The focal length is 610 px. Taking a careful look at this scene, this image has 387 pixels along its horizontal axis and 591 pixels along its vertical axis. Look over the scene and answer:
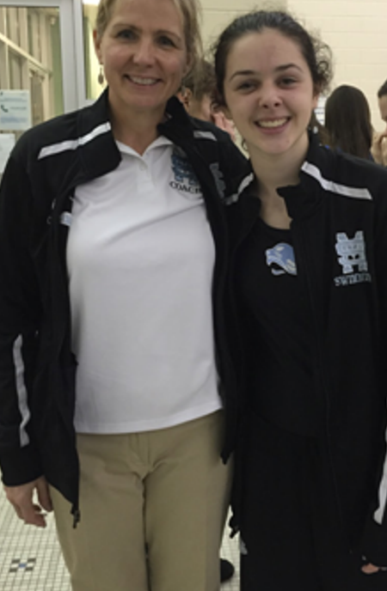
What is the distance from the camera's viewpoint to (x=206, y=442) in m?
1.27

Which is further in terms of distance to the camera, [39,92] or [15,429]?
[39,92]

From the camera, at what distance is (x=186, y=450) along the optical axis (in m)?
1.24

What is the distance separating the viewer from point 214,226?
4.02ft

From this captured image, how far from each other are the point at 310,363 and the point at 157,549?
52 centimetres

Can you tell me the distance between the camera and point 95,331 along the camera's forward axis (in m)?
1.16

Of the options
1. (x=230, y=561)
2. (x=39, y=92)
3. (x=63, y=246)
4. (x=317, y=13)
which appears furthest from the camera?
(x=317, y=13)

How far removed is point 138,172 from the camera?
1205mm

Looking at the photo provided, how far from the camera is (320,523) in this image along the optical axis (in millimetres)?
1191

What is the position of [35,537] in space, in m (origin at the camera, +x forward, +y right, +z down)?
(2.30, -0.58, 0.89)

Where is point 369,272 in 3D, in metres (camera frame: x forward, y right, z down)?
(1.12, 0.33, -0.04)

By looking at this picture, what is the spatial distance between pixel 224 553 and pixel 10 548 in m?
0.77

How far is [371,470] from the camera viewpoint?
1173 millimetres

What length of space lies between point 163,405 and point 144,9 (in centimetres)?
77

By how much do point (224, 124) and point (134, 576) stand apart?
1.44m

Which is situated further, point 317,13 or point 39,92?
point 317,13

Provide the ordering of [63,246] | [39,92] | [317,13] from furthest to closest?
[317,13], [39,92], [63,246]

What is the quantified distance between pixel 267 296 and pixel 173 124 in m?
0.41

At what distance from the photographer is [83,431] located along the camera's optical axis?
3.95 feet

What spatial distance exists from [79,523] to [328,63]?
110cm

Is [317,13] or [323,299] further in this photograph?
[317,13]

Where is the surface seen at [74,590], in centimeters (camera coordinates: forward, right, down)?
(129, -25, 61)

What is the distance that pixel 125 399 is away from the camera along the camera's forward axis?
1.18 metres
